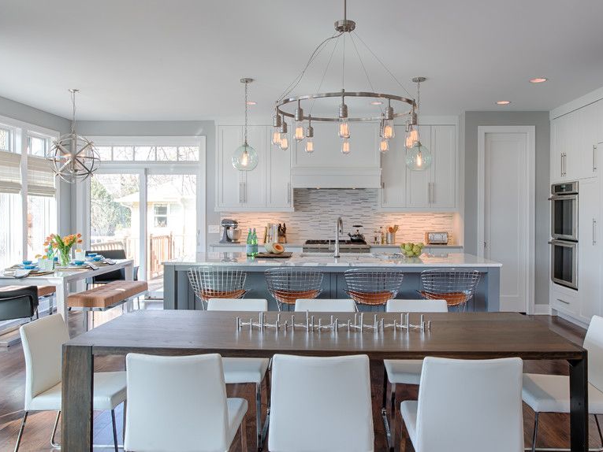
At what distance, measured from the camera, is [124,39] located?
146 inches

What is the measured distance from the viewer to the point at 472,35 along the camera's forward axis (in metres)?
3.52

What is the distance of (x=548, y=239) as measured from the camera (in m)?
6.06

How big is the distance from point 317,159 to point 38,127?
3.57 metres

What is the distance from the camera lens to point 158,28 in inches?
137

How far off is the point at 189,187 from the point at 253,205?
3.42ft

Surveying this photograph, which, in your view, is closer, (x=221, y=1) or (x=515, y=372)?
(x=515, y=372)

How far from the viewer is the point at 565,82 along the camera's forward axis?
15.5 feet

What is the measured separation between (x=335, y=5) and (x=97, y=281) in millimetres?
4692

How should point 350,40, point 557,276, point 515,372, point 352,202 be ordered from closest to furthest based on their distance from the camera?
point 515,372, point 350,40, point 557,276, point 352,202

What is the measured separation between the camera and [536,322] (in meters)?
2.52

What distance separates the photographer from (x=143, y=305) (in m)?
6.98

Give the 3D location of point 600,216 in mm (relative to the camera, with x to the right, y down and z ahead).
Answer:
(3134, -103, 4920)

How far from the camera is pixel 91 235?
705cm

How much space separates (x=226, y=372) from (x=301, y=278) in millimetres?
1538

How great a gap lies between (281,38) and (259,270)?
1.90 meters

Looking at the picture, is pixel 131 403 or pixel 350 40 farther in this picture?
pixel 350 40

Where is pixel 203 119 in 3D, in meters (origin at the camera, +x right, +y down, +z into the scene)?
(-1.35, -1.48, 6.73)

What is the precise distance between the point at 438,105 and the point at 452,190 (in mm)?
1184

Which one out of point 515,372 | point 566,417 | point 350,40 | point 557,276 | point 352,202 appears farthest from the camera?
point 352,202

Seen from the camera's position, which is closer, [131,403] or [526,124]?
[131,403]

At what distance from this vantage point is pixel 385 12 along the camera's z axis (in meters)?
3.14

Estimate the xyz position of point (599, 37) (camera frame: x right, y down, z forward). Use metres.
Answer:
(2.23, -1.41, 3.51)
